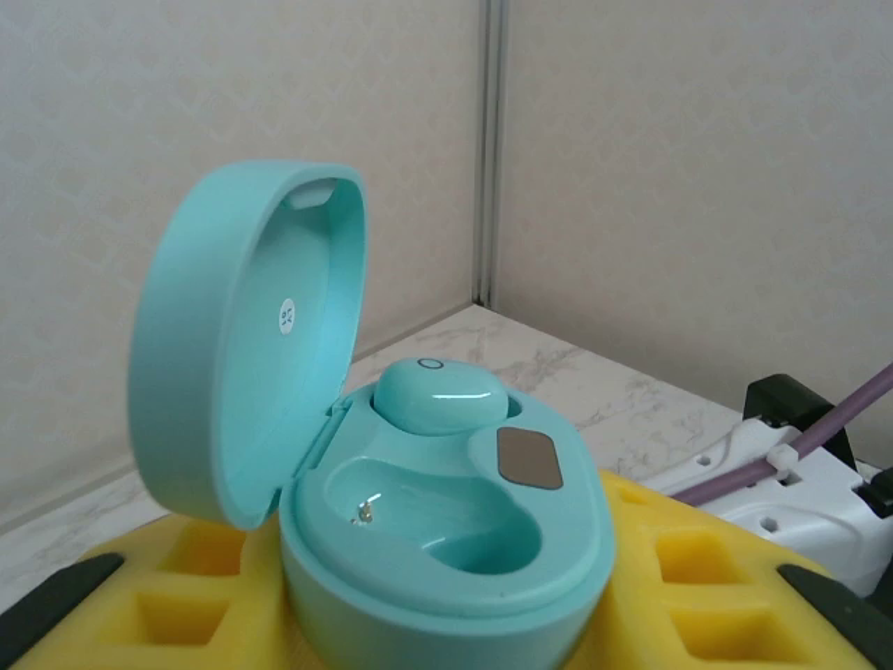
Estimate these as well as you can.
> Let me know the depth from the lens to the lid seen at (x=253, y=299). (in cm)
About 6.8 cm.
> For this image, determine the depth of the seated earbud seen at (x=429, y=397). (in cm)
The depth is 7.9 cm.
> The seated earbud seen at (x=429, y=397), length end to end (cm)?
Around 2.0 cm, longest side.
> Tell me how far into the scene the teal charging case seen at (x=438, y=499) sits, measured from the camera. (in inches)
I'd estimate 2.7 in.
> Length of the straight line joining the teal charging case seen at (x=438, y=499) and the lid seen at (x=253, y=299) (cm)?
My estimate is 3.4 cm.
